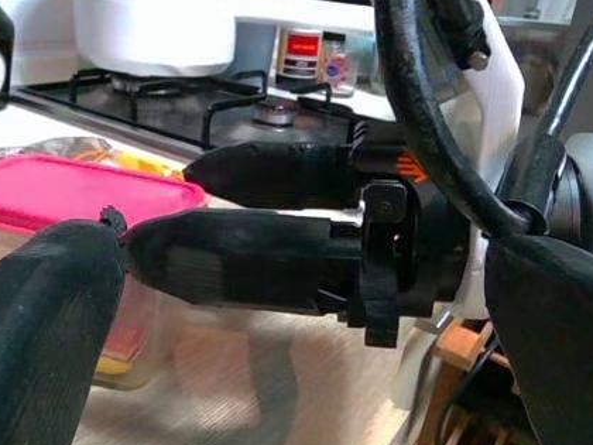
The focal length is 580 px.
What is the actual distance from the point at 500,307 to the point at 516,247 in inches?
0.45

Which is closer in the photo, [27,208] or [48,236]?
[48,236]

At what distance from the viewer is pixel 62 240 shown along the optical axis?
0.080m

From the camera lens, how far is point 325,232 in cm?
15.0

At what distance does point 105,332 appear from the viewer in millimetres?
90

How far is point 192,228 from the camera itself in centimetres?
15.5

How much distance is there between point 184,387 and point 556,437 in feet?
0.537

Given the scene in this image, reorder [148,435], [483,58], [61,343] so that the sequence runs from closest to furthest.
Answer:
[61,343] → [483,58] → [148,435]

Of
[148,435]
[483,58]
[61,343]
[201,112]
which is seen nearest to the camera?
[61,343]

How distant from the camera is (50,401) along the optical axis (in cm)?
6.9

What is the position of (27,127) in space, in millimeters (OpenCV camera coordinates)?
(-260, -90, 531)

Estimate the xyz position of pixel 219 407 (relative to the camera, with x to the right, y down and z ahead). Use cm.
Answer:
(-2.9, 7.0, 21.7)

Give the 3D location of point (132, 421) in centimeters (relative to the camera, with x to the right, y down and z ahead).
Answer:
(-5.8, 7.1, 20.2)

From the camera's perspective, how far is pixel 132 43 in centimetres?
57.6

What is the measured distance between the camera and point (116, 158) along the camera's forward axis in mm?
310

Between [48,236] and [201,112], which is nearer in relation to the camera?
[48,236]

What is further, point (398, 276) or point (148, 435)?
point (148, 435)

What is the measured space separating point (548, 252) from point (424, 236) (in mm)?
53

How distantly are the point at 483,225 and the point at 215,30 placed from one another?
571 mm

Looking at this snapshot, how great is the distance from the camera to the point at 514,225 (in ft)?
0.321

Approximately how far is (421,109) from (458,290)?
2.96 inches

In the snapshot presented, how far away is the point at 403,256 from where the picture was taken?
0.142m

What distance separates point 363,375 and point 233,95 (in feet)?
1.473
